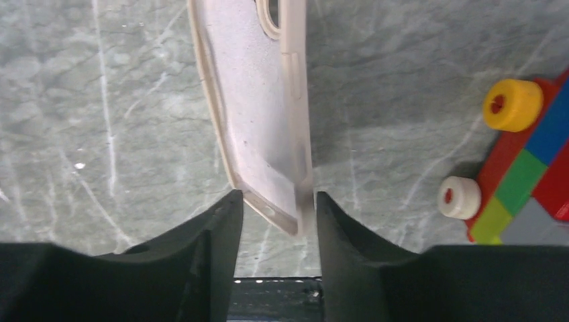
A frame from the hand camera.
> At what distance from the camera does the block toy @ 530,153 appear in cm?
14.7 cm
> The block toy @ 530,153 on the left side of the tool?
no
